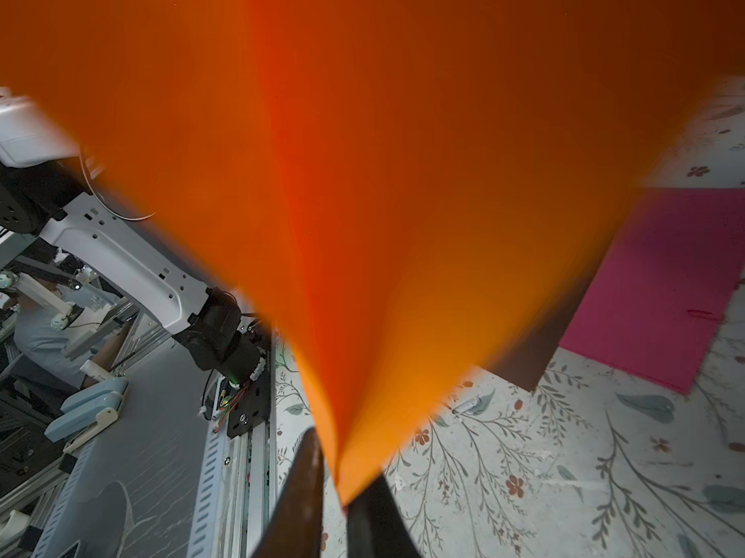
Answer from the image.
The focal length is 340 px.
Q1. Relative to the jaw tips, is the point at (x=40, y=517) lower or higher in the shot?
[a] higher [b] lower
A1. b

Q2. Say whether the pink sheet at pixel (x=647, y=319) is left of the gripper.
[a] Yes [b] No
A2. b

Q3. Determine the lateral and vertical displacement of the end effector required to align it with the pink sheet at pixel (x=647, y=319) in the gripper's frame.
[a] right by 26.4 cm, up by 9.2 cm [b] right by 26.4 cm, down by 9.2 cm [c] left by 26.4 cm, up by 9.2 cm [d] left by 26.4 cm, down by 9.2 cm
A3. b

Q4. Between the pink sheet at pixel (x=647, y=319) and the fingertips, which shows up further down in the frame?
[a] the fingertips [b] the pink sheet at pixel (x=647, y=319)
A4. a

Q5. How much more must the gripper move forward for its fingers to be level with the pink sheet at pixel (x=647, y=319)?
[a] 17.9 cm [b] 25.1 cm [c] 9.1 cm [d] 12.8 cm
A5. a

